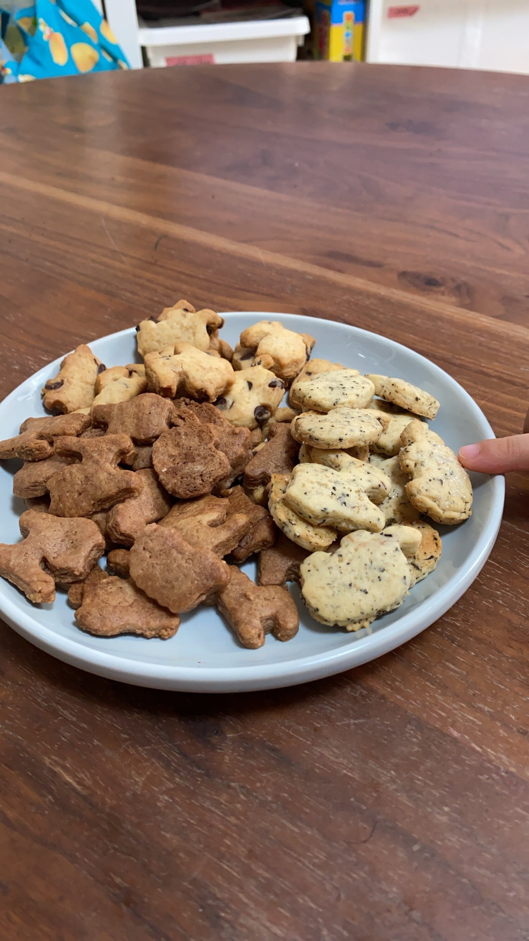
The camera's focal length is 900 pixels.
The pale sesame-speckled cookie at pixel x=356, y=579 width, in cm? 3.9 cm
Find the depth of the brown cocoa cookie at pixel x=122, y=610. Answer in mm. 323 mm
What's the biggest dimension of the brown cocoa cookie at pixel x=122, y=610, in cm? 4.0 cm
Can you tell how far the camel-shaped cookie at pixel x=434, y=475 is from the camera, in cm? 35.2 cm
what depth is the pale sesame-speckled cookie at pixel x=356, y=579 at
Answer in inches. 12.7 in
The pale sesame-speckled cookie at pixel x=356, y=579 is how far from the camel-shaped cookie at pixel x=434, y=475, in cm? 5.8 cm
